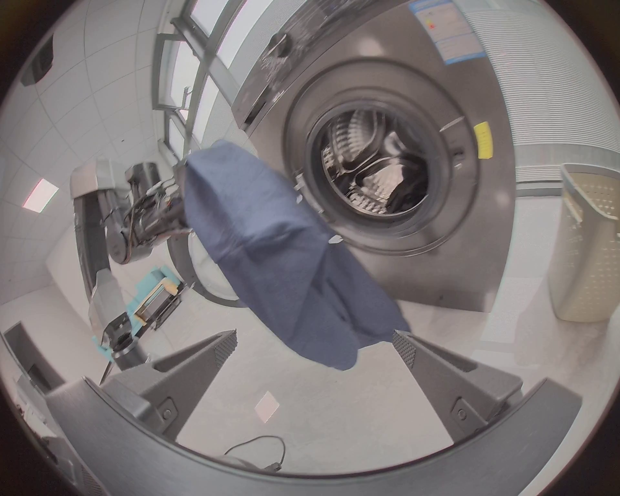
| the spot at (339, 193) camera depth | 19.5 inches |
| viewer distance to the spot at (242, 316) | 39.7 inches |
| direct distance the spot at (169, 147)–the spot at (339, 193) | 156.8 inches |
